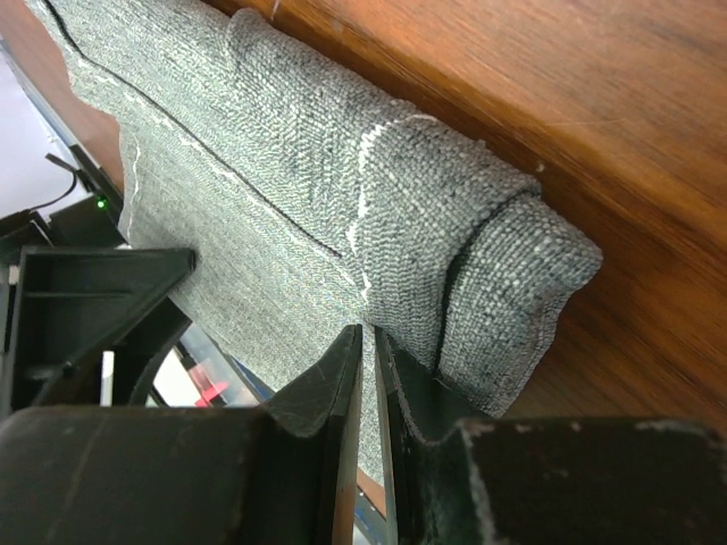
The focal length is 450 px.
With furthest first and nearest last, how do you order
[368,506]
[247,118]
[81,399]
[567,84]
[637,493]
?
[368,506]
[81,399]
[247,118]
[567,84]
[637,493]

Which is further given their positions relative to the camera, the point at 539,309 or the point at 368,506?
the point at 368,506

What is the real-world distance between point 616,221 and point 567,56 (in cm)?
2.9

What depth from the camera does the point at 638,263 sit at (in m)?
0.078

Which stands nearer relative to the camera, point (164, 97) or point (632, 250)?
point (632, 250)

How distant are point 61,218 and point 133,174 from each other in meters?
0.301

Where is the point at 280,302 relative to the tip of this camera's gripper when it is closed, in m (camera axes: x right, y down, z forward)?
(-0.040, -0.008, 0.048)

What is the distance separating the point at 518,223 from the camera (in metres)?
0.081

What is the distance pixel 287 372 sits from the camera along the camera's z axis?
0.728 feet

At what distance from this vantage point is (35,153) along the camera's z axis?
0.695 m

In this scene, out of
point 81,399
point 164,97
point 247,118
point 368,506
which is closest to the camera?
point 247,118

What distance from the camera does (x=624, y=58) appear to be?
0.062m

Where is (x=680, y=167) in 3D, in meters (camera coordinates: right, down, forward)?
(0.045, -0.016, 0.064)

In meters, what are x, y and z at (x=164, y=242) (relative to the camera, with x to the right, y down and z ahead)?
(-0.125, -0.022, 0.266)

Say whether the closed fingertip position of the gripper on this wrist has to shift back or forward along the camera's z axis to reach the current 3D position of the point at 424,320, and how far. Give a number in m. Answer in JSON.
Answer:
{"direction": "back", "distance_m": 0.040}

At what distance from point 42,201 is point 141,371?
65.1cm

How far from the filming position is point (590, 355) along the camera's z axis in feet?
0.324

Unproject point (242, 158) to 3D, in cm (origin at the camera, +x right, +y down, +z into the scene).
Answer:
(-4.3, -4.0, 14.7)

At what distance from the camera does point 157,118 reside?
7.21 inches

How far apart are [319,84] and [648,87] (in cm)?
7.0

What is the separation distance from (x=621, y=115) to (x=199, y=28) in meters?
0.120

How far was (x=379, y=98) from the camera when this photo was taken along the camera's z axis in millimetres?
99

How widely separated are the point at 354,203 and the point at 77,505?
89 mm

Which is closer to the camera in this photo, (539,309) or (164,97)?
(539,309)

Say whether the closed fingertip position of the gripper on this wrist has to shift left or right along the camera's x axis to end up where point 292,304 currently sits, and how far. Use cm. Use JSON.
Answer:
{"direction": "left", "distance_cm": 3.2}

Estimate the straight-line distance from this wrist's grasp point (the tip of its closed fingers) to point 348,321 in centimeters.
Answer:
1.0

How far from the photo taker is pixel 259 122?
0.125 meters
